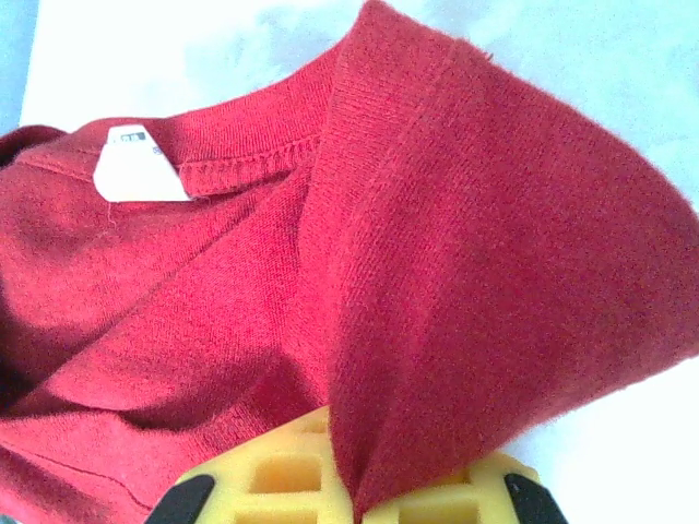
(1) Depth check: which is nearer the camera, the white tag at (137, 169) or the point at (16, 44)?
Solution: The white tag at (137, 169) is in front.
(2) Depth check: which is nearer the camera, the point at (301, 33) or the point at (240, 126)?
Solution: The point at (240, 126) is in front.
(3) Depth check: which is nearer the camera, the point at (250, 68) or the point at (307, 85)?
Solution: The point at (307, 85) is in front.
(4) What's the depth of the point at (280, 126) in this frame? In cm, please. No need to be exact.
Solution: I'd estimate 12cm.
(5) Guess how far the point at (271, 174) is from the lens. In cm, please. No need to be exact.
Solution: The depth is 12cm.
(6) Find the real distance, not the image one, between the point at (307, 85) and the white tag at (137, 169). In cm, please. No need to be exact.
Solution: Somewhere around 6cm.
